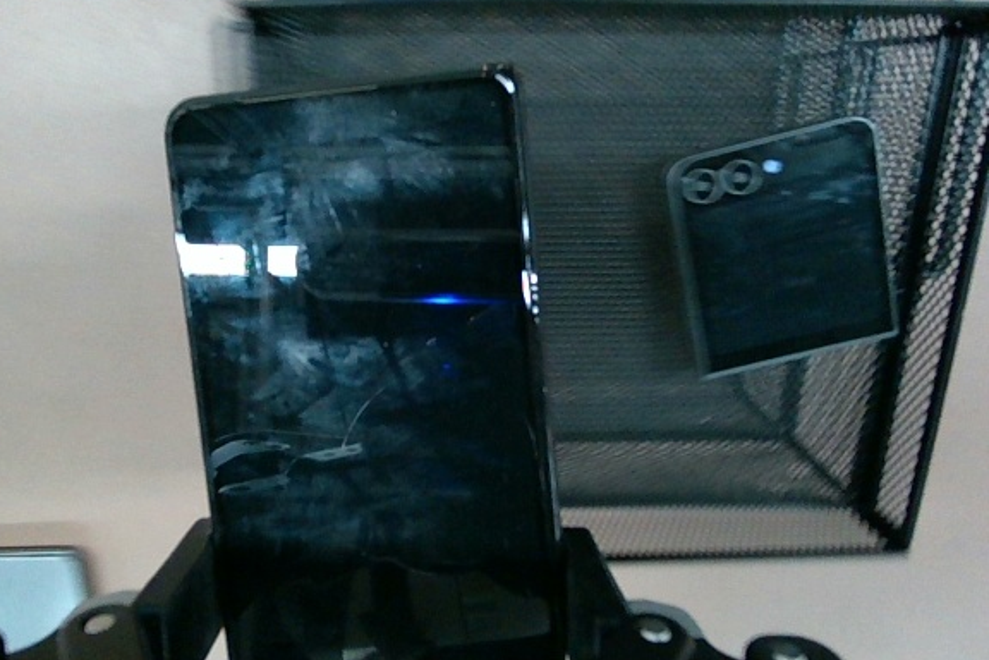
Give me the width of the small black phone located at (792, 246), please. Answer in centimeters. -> 7.2
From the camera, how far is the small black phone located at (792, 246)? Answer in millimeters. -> 235
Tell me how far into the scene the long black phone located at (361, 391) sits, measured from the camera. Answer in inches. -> 5.6
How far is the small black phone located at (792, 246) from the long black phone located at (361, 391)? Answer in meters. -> 0.173
